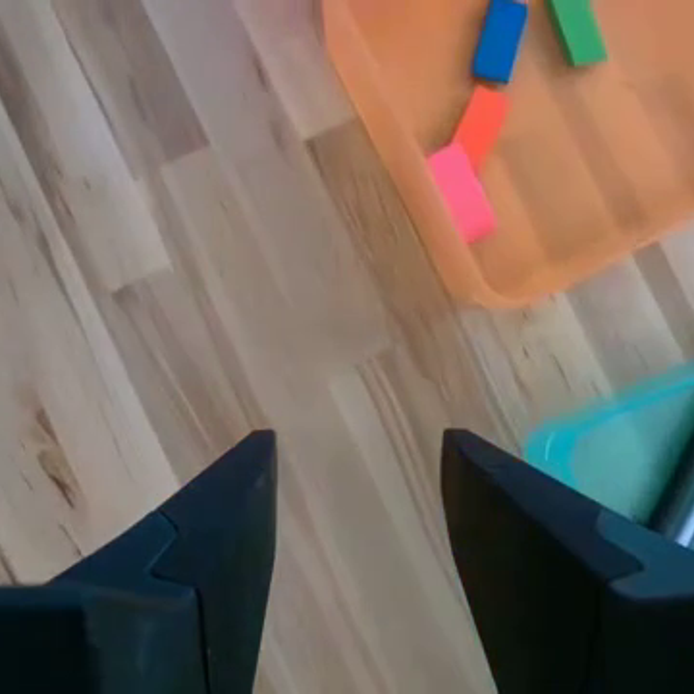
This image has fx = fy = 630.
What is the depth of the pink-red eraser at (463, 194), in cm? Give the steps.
Actual size ~ 4.9 cm
Endpoints: (442, 149), (483, 236)
Apparent size = sqrt((483 - 442)**2 + (236 - 149)**2) = 96 px
Depth = focal length * actual size / apparent size = 630 * 4.9 / 96 = 32.2 cm
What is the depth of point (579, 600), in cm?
6.4
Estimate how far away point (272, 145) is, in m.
0.328
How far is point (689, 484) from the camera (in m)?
0.320
